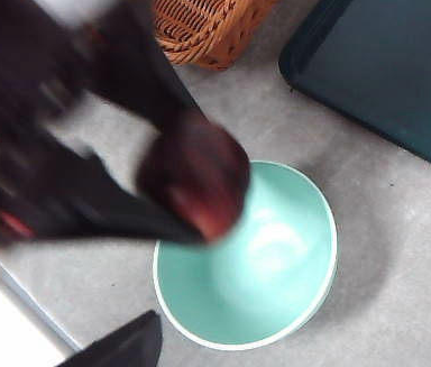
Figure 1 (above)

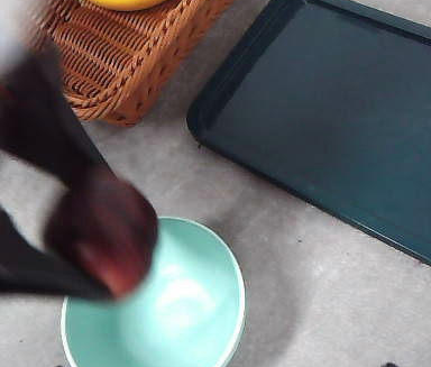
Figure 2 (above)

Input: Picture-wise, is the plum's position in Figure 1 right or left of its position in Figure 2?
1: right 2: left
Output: 1
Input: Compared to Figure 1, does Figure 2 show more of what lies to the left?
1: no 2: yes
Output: 1
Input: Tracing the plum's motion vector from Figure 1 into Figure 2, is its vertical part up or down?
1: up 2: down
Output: 2
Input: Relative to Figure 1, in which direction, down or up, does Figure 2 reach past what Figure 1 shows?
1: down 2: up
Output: 2
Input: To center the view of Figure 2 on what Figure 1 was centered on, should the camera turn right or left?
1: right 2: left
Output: 2
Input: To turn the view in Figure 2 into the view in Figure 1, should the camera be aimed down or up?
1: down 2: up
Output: 1
